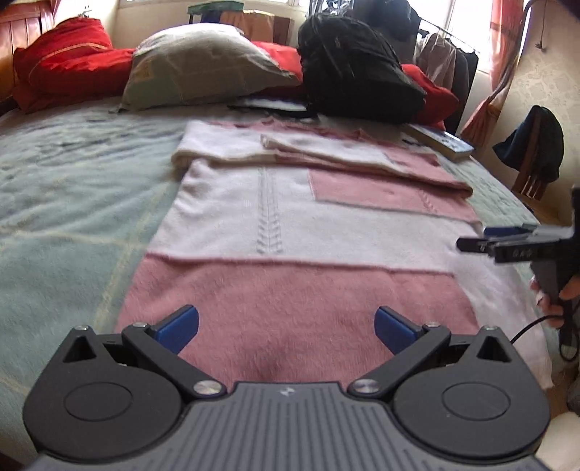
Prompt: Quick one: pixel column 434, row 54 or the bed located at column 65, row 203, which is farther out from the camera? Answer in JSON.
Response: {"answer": "pixel column 434, row 54"}

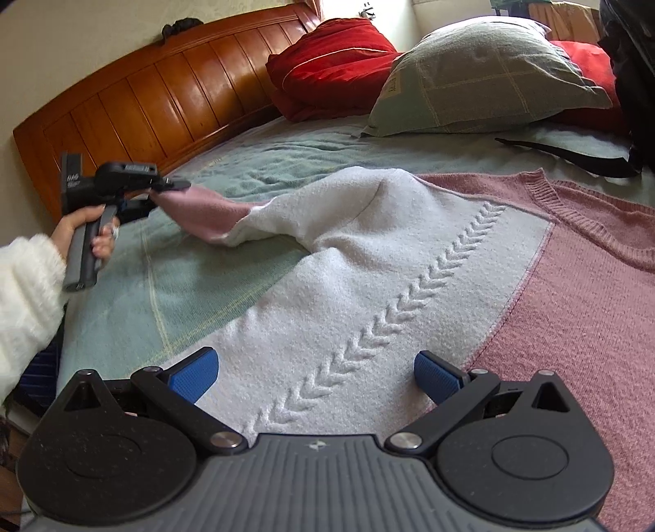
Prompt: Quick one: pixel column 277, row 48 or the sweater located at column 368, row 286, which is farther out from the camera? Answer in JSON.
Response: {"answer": "pixel column 277, row 48"}

